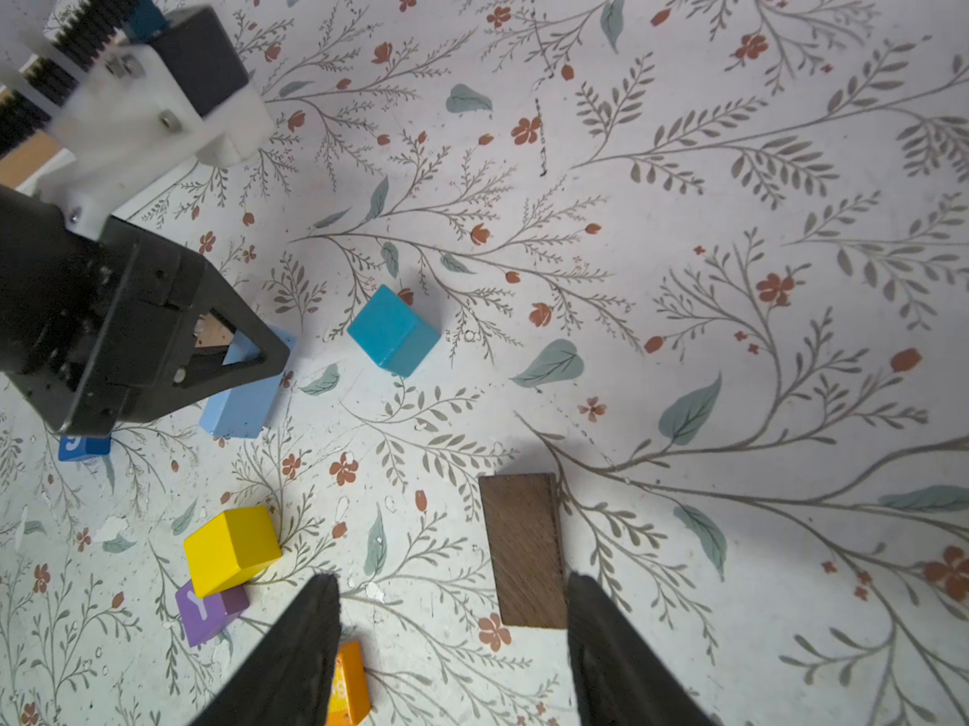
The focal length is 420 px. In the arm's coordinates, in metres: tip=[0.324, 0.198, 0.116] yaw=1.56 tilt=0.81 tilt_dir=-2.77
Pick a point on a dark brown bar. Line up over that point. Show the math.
Dark brown bar: at (525, 547)
Going straight down, the gripper lands at: (526, 547)
Offset right in the picture ≈ 0.000 m
Offset up in the picture ≈ 0.000 m
Picture right, in the arm's axes = (cos(yaw), sin(yaw)) = (cos(1.56), sin(1.56)) = (0.011, 1.000)
Picture up, in the arm's axes = (-sin(yaw), cos(yaw)) = (-1.000, 0.011)
Move = offset right × picture right + offset up × picture up = 0.000 × (0.011, 1.000) + 0.000 × (-1.000, 0.011) = (0.000, 0.000) m
Target = tip + move = (0.324, 0.198) + (0.000, 0.000) = (0.324, 0.198) m
Distance to move = √(0.000² + 0.000²) = 0.000 m
Lined up before the move (within 0.02 m)? 0.000 < 0.02, so yes
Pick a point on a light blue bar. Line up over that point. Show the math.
Light blue bar: at (247, 398)
Going straight down, the gripper lands at: (526, 547)
Offset right in the picture ≈ -0.146 m
Offset up in the picture ≈ 0.067 m
Picture right, in the arm's axes = (cos(yaw), sin(yaw)) = (cos(1.56), sin(1.56)) = (0.011, 1.000)
Picture up, in the arm's axes = (-sin(yaw), cos(yaw)) = (-1.000, 0.011)
Move = offset right × picture right + offset up × picture up = -0.146 × (0.011, 1.000) + 0.067 × (-1.000, 0.011) = (-0.069, -0.145) m
Target = tip + move = (0.324, 0.198) + (-0.069, -0.145) = (0.255, 0.053) m
Distance to move = √((-0.069)² + (-0.145)²) = 0.161 m
Lined up before the move (within 0.02 m)? 0.161 ≥ 0.02, so no
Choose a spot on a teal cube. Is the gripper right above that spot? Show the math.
Teal cube: at (393, 332)
Going straight down, the gripper lands at: (526, 547)
Offset right in the picture ≈ -0.055 m
Offset up in the picture ≈ 0.089 m
Picture right, in the arm's axes = (cos(yaw), sin(yaw)) = (cos(1.56), sin(1.56)) = (0.011, 1.000)
Picture up, in the arm's axes = (-sin(yaw), cos(yaw)) = (-1.000, 0.011)
Move = offset right × picture right + offset up × picture up = -0.055 × (0.011, 1.000) + 0.089 × (-1.000, 0.011) = (-0.090, -0.054) m
Target = tip + move = (0.324, 0.198) + (-0.090, -0.054) = (0.234, 0.144) m
Distance to move = √((-0.090)² + (-0.054)²) = 0.105 m
Lined up (within 0.02 m)? 0.105 ≥ 0.02, so no
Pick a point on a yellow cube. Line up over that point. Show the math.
Yellow cube: at (232, 547)
Going straight down, the gripper lands at: (526, 547)
Offset right in the picture ≈ -0.143 m
Offset up in the picture ≈ -0.004 m
Picture right, in the arm's axes = (cos(yaw), sin(yaw)) = (cos(1.56), sin(1.56)) = (0.011, 1.000)
Picture up, in the arm's axes = (-sin(yaw), cos(yaw)) = (-1.000, 0.011)
Move = offset right × picture right + offset up × picture up = -0.143 × (0.011, 1.000) + (-0.004) × (-1.000, 0.011) = (0.002, -0.143) m
Target = tip + move = (0.324, 0.198) + (0.002, -0.143) = (0.326, 0.055) m
Distance to move = √(0.002² + (-0.143)²) = 0.143 m
Lined up before the move (within 0.02 m)? 0.143 ≥ 0.02, so no
